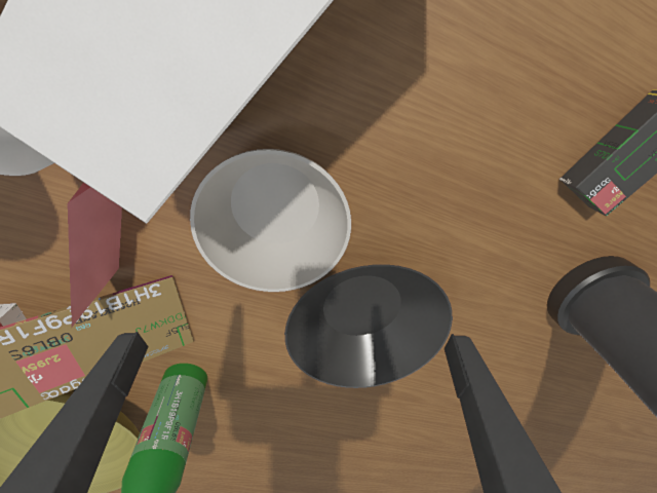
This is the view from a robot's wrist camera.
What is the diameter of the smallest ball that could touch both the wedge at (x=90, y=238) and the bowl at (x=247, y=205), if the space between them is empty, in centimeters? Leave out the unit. 5.7
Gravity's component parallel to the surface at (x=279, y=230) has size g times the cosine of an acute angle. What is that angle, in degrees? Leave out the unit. 90
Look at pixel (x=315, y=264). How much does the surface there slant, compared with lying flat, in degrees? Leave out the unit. 71
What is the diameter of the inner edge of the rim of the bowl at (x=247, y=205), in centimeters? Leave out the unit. 10.2
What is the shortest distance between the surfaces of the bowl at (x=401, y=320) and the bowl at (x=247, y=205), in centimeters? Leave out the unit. 0.9
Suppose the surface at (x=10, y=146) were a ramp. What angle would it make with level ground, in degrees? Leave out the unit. 60
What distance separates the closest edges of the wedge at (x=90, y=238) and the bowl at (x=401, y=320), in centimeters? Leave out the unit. 14.4
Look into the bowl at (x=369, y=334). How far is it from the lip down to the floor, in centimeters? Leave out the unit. 3.5
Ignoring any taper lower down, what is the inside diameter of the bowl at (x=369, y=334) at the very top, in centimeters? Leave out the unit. 14.6
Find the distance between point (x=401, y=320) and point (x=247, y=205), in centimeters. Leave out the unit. 18.9
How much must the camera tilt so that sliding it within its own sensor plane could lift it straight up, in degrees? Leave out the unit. 58
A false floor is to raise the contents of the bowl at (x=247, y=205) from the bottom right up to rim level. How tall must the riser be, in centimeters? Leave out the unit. 3.8
